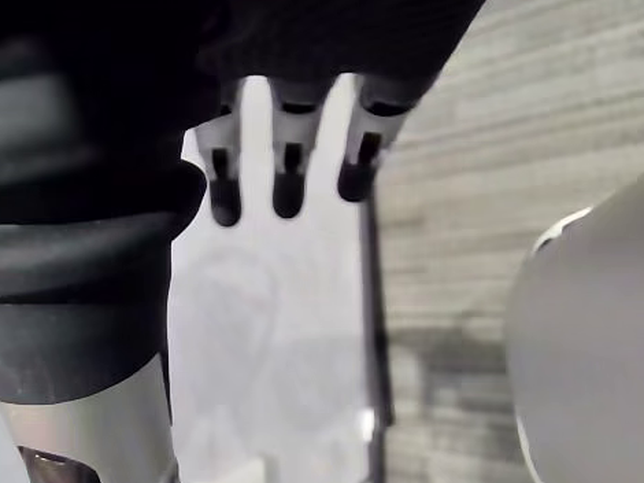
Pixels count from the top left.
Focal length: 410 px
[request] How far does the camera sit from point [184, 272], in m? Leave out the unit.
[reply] 0.335
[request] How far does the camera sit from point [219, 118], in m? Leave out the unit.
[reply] 0.124
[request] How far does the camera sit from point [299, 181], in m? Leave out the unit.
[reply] 0.169
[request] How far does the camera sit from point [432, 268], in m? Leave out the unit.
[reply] 0.657
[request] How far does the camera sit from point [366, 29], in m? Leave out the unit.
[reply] 0.075
